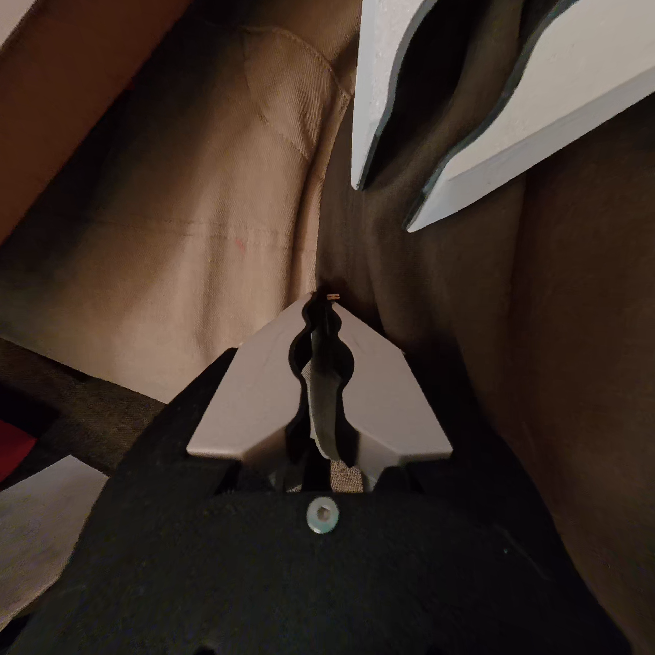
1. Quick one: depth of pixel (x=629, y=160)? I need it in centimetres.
Roughly 7.3 cm from the viewpoint.
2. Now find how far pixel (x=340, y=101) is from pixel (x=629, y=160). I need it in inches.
They're about 4.7 in apart.
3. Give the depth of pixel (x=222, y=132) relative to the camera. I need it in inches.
It's roughly 5.0 in from the lens.
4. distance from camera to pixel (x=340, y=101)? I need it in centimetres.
Roughly 13.7 cm from the viewpoint.
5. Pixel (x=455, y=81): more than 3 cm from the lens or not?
Yes
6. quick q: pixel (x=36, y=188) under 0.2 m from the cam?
Yes
